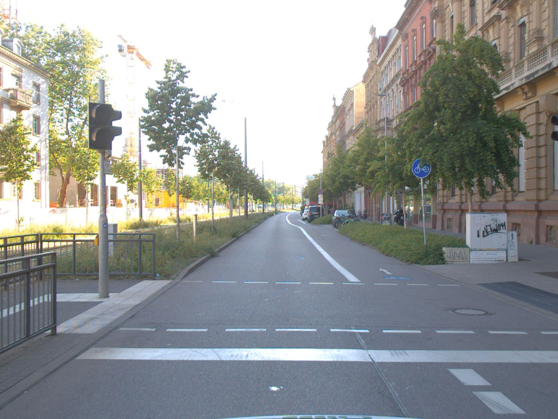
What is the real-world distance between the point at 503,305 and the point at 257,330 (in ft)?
15.1

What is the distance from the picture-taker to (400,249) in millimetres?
19904

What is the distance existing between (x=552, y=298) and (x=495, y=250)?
7195 mm

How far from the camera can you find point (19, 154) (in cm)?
2867

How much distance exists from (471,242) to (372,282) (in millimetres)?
5985

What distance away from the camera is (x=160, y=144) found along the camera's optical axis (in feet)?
61.3

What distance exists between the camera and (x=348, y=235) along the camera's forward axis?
34043 mm

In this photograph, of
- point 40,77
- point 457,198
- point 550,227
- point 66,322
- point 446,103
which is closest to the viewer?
point 66,322

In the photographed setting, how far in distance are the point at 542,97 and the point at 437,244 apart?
27.1 ft

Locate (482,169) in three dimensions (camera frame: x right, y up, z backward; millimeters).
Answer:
(6366, 1190, -17382)

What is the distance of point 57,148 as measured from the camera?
66.4 m

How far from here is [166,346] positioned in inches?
257

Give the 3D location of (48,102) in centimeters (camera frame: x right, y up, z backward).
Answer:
(-2454, 1088, -6093)

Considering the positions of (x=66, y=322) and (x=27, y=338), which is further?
(x=66, y=322)

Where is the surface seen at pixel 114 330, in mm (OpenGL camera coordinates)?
(-2083, -1463, -7240)

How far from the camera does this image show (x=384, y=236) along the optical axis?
83.3 feet

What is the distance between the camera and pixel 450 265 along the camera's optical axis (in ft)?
52.8

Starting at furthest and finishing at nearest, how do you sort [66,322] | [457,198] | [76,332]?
[457,198] → [66,322] → [76,332]

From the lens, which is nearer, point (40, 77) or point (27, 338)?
point (27, 338)

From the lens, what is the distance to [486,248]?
16922mm

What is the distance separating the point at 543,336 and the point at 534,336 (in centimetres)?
12

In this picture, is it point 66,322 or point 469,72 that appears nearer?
point 66,322

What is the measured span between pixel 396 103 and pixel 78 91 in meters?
37.6
